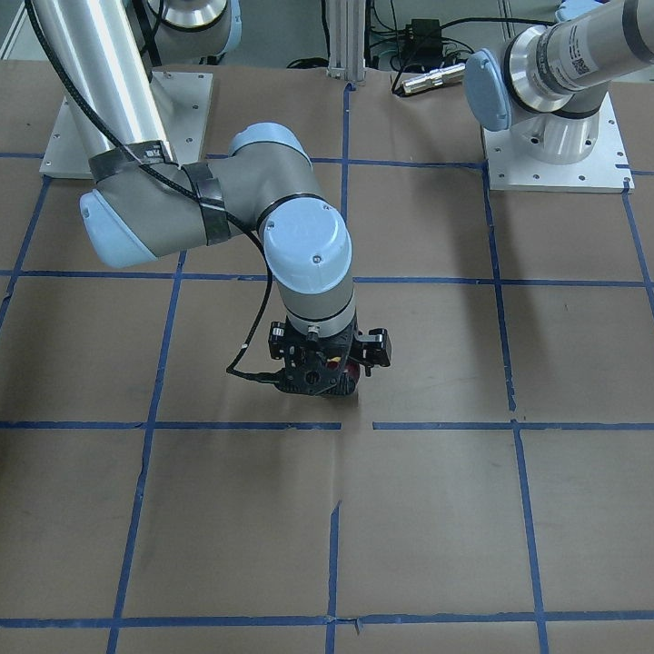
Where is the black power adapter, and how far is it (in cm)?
(421, 41), 228.6 cm
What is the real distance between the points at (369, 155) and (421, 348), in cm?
38.9
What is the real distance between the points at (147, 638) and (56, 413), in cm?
31.7
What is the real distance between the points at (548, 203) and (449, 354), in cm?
34.8
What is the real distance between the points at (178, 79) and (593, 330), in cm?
85.5
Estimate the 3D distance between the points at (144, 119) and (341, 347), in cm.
28.7
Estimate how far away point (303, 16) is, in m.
2.322
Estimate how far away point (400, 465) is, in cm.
83.0
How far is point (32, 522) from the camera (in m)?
0.772
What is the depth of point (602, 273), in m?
0.999
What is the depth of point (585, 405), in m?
0.885
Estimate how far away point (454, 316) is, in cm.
94.5
